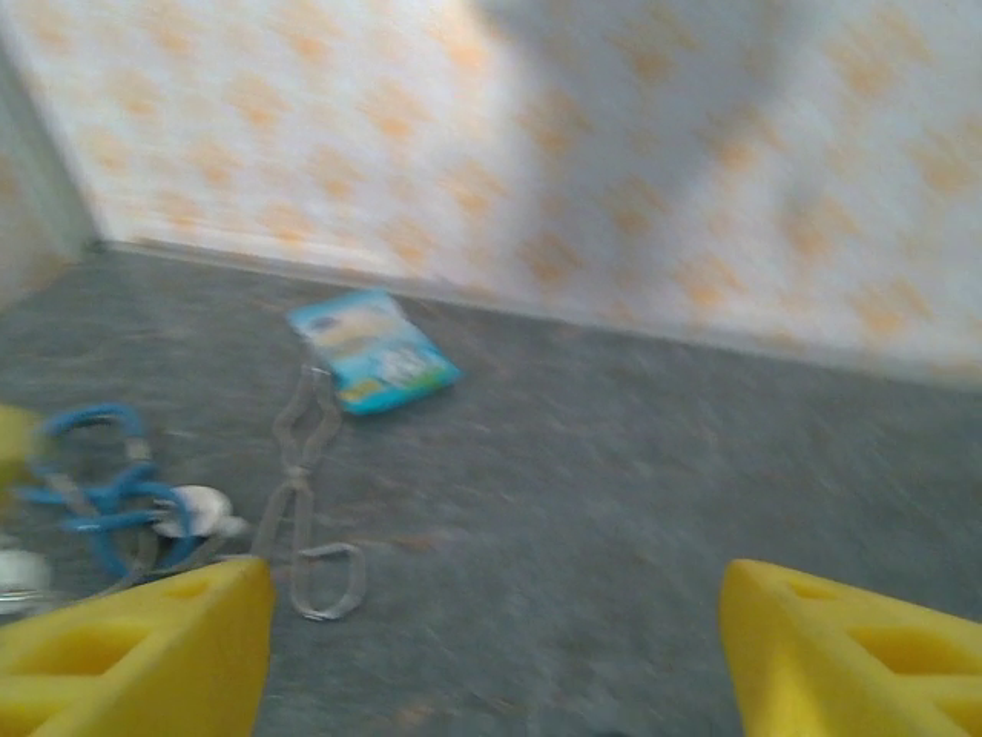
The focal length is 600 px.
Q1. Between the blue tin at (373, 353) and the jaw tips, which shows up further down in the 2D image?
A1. In the 2D image, the jaw tips appear further down.

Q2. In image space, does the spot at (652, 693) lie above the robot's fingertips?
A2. No.

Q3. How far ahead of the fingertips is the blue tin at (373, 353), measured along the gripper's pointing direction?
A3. Around 0.378 m forward.

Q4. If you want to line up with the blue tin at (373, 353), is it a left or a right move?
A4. Left for the blue tin at (373, 353).

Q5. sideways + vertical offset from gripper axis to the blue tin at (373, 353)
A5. The gripper should go 0.102 m left and 0.136 m down.

